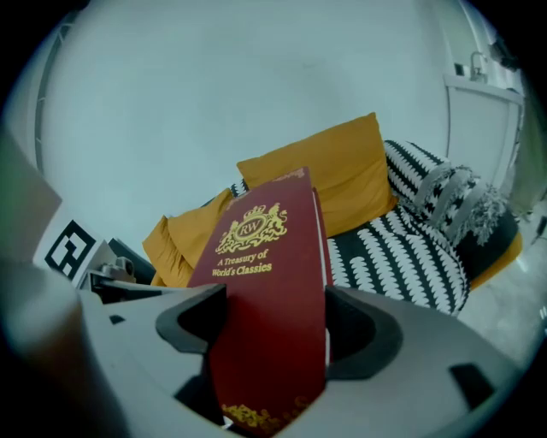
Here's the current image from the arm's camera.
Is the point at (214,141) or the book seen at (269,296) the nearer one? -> book seen at (269,296)
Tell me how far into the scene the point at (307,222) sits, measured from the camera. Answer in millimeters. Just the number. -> 98
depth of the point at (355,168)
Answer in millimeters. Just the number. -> 347
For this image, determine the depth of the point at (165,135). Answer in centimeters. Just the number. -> 41.0
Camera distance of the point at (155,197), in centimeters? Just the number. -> 59.3
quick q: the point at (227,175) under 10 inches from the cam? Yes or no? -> no
